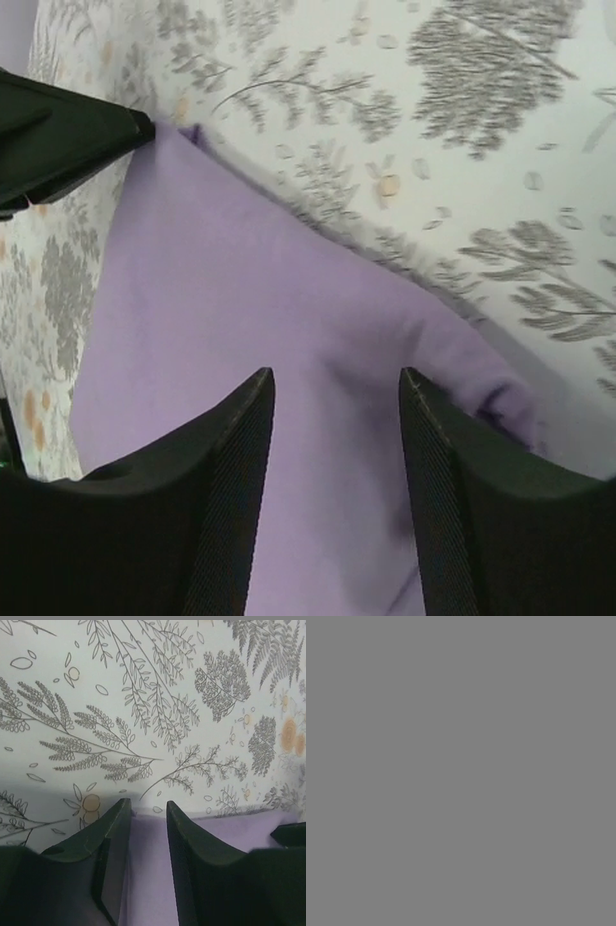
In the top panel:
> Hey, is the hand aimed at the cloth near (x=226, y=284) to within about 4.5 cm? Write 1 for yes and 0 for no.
0
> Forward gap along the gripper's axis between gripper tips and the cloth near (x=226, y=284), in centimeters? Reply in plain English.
The approach depth from the fingertips to the cloth near (x=226, y=284) is about 7.6 cm.
